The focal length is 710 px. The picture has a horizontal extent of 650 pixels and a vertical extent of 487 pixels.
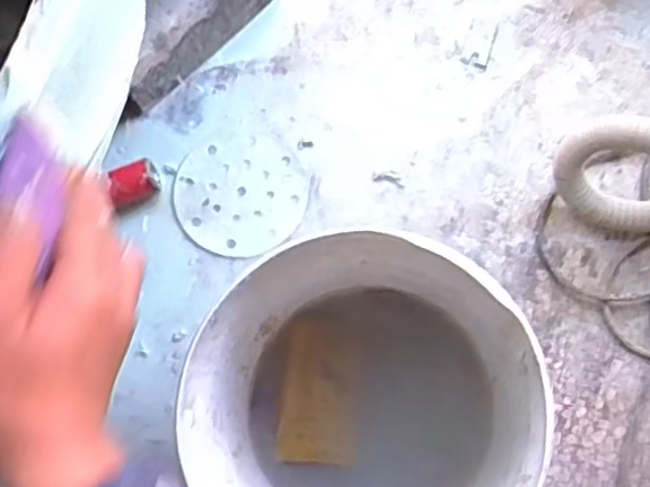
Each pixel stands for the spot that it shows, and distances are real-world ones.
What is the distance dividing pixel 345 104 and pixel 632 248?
354 millimetres

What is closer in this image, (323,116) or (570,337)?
(570,337)

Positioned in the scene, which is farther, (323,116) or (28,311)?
(323,116)

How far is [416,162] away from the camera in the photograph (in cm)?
79.1

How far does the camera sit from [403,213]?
2.548ft

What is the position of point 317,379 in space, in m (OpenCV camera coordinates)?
(-0.005, 0.129, 0.678)

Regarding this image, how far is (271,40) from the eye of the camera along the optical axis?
0.840m

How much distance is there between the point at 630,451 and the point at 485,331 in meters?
0.264

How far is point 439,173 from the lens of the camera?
2.586ft

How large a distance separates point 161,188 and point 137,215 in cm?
4.0

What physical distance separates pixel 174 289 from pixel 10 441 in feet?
1.367

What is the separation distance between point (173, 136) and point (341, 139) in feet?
0.617

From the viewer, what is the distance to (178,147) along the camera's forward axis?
0.818m

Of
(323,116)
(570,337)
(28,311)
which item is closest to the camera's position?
(28,311)

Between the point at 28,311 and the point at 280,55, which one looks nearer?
the point at 28,311

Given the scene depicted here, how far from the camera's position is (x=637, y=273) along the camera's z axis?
2.436 feet

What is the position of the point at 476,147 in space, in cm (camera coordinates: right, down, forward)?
(17.2, -10.8, 79.3)

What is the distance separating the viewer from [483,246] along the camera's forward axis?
76.6cm

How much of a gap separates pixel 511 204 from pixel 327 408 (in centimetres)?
30.1

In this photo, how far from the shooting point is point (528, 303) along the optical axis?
2.458 ft

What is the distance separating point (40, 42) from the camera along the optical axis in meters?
0.426

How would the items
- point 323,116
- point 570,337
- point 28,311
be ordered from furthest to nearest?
point 323,116
point 570,337
point 28,311

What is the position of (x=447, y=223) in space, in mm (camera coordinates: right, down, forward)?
(136, -22, 773)
